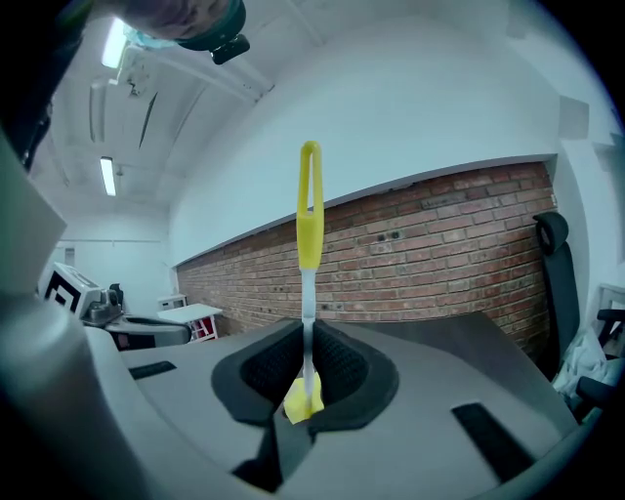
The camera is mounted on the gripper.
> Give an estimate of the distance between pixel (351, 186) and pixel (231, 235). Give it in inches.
Just about 39.5 in.
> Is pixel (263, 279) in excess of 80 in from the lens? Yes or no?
No.
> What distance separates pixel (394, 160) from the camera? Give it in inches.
About 21.6 in.
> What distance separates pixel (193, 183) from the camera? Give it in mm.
Estimated at 1818 mm.
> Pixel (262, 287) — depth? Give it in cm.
It's roughly 115.5 cm from the lens.
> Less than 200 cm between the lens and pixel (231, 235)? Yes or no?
Yes.
